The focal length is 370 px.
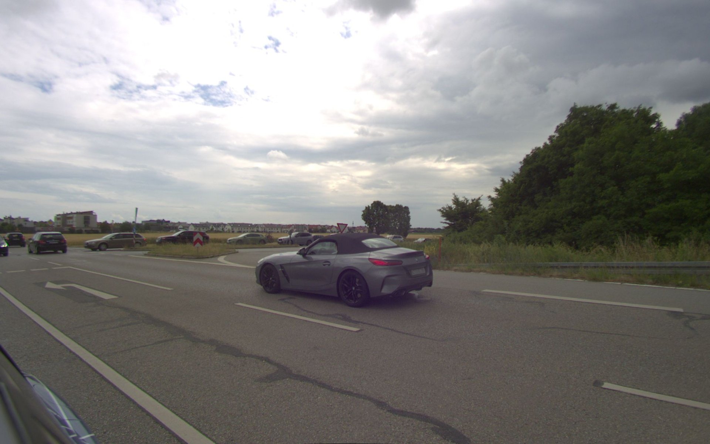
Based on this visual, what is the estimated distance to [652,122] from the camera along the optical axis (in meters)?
22.1

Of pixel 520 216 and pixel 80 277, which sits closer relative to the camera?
pixel 80 277

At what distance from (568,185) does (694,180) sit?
5.11 meters

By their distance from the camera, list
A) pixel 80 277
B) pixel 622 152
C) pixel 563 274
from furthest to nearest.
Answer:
pixel 622 152
pixel 80 277
pixel 563 274

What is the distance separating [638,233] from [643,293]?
42.1 ft

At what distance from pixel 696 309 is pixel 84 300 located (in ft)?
38.6

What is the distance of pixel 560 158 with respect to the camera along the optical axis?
2278 centimetres

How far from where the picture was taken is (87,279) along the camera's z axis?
39.5ft

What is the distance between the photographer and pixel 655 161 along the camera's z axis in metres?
18.0

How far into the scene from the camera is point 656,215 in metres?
16.8

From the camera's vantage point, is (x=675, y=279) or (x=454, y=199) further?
(x=454, y=199)

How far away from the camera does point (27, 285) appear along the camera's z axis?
10.9 meters

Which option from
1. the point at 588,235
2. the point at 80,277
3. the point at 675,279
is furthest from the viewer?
the point at 588,235

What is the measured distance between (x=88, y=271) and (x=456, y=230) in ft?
122

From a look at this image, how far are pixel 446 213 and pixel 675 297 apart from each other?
37.0m

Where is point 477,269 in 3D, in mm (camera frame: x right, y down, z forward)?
(2138, 791, 6150)

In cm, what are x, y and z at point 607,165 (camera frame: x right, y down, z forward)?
(1308, -274, 1872)

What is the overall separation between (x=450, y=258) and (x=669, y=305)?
4049 millimetres

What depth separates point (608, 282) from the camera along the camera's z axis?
9220 mm

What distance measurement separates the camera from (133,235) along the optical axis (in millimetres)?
29304

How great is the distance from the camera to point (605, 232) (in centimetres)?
1754

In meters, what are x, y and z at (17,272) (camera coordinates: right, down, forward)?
(-13.24, 2.02, 14.71)
